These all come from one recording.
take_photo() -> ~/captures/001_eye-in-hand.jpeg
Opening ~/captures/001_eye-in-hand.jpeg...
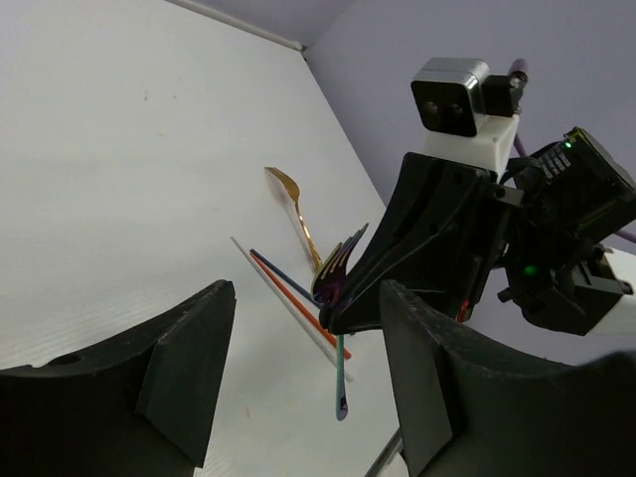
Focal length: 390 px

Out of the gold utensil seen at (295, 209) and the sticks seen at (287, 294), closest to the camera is the sticks.
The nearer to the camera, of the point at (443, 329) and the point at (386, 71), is the point at (443, 329).
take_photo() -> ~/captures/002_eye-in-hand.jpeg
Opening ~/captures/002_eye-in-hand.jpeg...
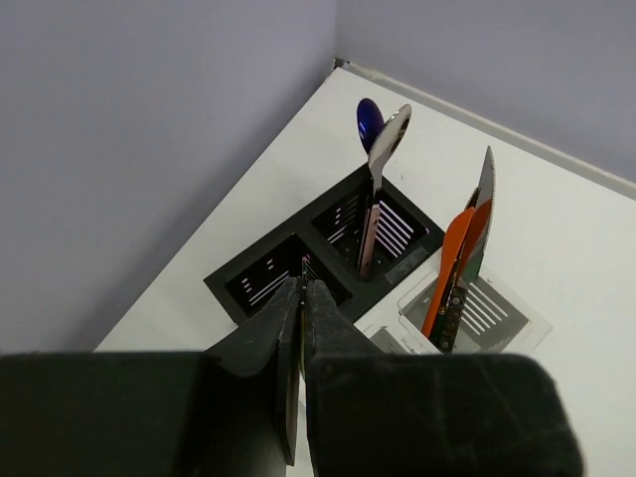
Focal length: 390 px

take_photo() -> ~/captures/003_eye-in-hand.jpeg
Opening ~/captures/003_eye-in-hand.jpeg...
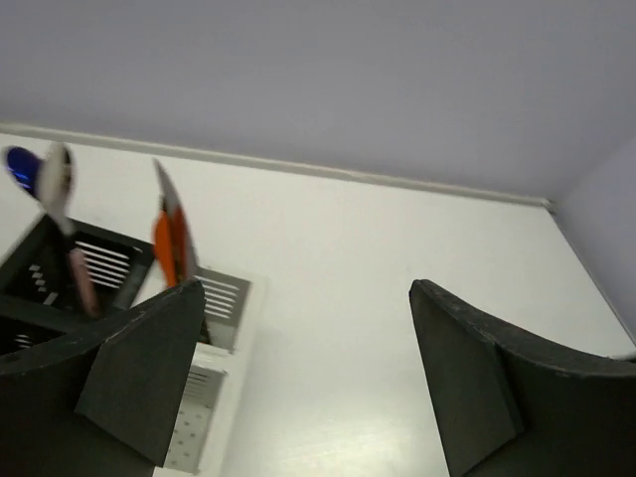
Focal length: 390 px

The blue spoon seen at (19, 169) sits 308mm from the camera.
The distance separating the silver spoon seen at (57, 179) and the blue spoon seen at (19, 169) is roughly 29mm.
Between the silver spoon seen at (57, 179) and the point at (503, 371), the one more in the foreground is the point at (503, 371).
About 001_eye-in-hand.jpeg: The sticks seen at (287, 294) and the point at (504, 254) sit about 267mm from each other.
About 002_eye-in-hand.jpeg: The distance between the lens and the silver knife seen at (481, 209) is 294mm.
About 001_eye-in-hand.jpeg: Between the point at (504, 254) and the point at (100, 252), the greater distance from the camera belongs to the point at (100, 252).
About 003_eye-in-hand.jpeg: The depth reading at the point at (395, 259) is 637mm.
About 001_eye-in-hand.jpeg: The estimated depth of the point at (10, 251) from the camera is 285mm.
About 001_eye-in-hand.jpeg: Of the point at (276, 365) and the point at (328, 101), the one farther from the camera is the point at (328, 101).
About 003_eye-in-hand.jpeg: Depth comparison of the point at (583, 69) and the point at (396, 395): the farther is the point at (583, 69).
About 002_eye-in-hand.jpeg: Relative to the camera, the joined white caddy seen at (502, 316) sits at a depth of 332mm.
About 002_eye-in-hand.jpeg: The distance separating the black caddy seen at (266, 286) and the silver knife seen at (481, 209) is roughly 200mm.
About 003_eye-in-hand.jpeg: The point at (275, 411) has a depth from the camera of 433mm.
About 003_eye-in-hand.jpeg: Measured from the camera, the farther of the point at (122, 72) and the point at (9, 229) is the point at (122, 72).
